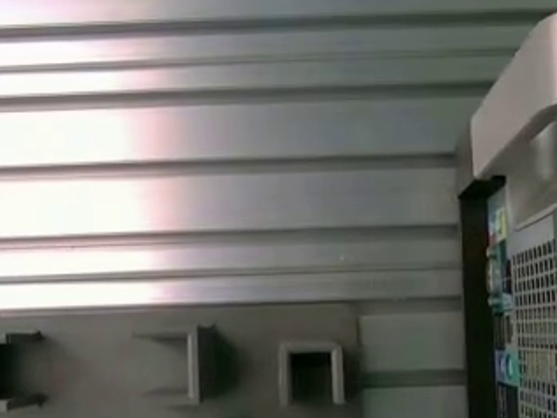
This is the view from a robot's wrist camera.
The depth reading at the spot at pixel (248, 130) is 39.4 cm.
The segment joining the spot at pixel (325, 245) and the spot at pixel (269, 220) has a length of 3.4 cm.
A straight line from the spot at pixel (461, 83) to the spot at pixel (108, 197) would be 20.5 cm long.
